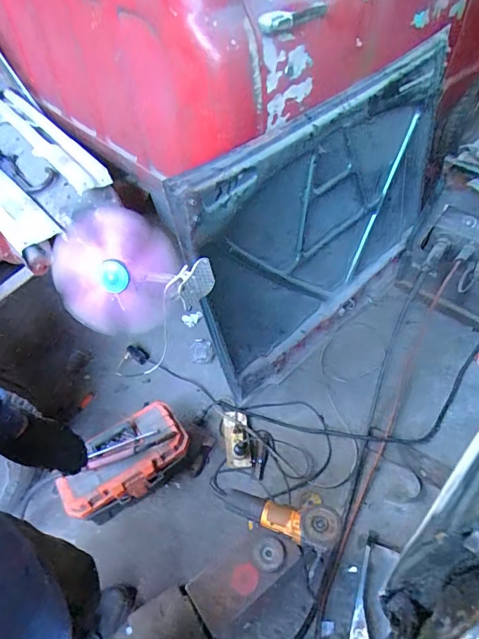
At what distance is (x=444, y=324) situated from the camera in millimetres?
1717

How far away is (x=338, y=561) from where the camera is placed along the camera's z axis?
1265mm

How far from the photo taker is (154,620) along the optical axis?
1.162m

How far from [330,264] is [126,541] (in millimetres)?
1182

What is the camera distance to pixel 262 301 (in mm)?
1430

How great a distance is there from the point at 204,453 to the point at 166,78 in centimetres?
113.7

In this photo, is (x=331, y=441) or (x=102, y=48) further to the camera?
(x=331, y=441)

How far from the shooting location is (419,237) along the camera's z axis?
1642 millimetres

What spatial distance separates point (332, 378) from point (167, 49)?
1212mm

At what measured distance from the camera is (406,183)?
5.946ft

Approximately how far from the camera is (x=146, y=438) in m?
1.281

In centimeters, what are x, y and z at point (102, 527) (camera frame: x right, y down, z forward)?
(-42.1, 64.2, 131.8)

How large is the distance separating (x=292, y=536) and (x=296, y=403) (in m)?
0.624

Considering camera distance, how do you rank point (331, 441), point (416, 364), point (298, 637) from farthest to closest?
point (416, 364) → point (331, 441) → point (298, 637)

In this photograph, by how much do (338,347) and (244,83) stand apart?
3.636ft

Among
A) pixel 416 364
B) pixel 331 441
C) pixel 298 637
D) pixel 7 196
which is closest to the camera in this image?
pixel 298 637

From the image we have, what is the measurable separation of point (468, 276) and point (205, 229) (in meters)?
1.027

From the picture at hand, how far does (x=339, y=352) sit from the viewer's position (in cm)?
174.4

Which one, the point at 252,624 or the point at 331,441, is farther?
the point at 331,441

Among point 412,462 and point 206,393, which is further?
point 206,393

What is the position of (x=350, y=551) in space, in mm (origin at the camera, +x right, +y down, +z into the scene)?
(332, 696, 1281)

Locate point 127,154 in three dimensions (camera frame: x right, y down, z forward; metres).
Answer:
(-0.380, -0.562, 1.451)

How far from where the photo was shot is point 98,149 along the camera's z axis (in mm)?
1536
